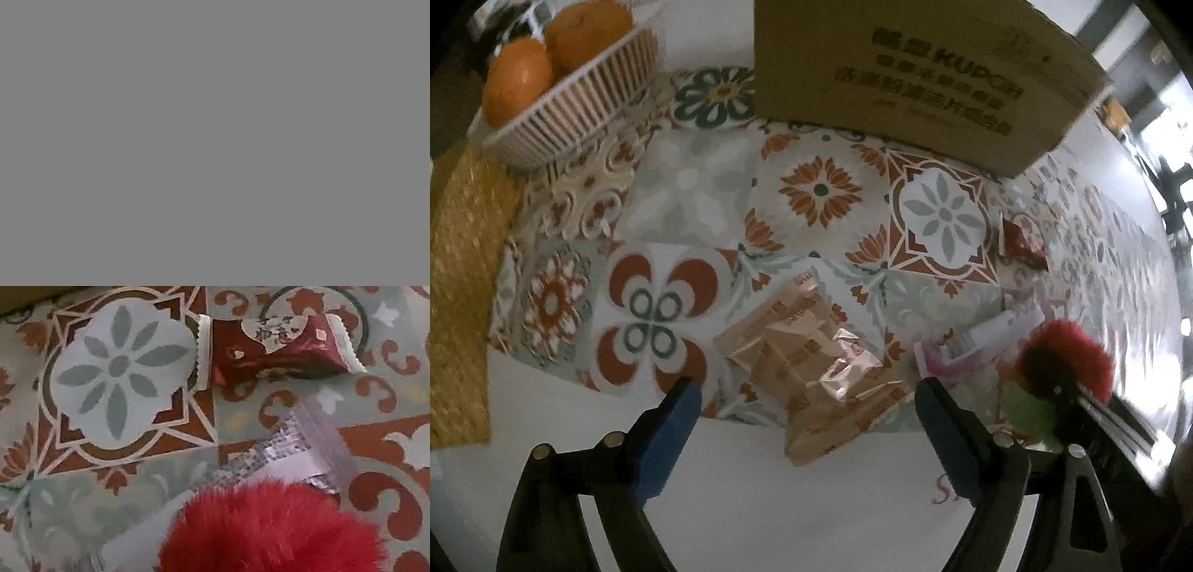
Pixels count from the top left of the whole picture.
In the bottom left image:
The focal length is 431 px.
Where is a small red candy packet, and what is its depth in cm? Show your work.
Pixel: (275, 345)
Endpoints: (209, 352), (353, 349)
Apparent size = √((353 - 209)² + (352 - 349)²) = 144 px
Physical size ≈ 5.9 cm
Depth = focal length · physical size / apparent size = 431 · 5.9 / 144 = 17.7 cm
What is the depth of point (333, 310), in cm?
18.4
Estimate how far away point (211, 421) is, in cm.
17.7
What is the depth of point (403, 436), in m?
0.163
